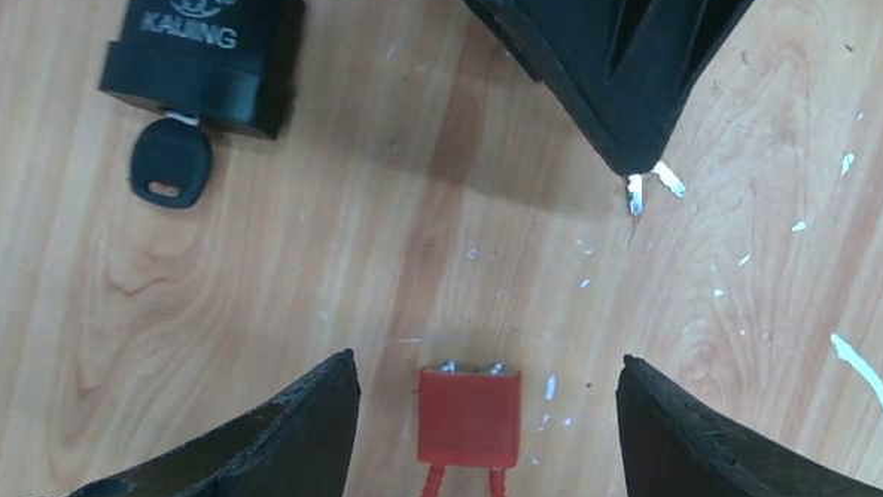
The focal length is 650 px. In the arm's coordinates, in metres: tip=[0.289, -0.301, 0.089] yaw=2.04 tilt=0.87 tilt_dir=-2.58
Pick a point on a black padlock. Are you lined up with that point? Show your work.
Black padlock: pixel (204, 52)
Going straight down, the gripper lands at: (511, 338)
Error right in the picture ~ -0.093 m
Error up in the picture ~ 0.090 m
Picture right, in the arm's axes = (cos(yaw), sin(yaw)) = (cos(2.04), sin(2.04)) = (-0.452, 0.892)
Picture up, in the arm's axes = (-sin(yaw), cos(yaw)) = (-0.892, -0.452)
Move = error right * picture right + error up * picture up = -0.093 * (-0.452, 0.892) + 0.090 * (-0.892, -0.452) = (-0.038, -0.124) m
Goal = tip + move = (0.289, -0.301) + (-0.038, -0.124) = (0.251, -0.425) m
Distance to move = sqrt((-0.038)**2 + (-0.124)**2) = 0.130 m
Lined up (within 0.02 m)? 0.130 >= 0.02, so no
